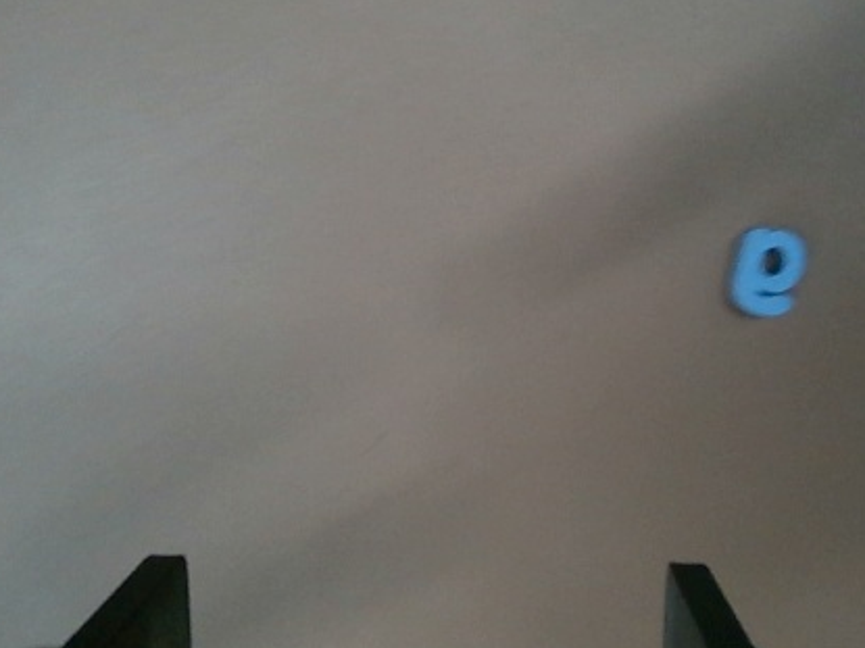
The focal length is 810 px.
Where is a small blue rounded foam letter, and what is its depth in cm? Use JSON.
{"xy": [772, 255], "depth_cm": 31.0}
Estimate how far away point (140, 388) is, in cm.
31.4
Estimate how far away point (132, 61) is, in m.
0.28
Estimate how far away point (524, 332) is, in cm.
31.6
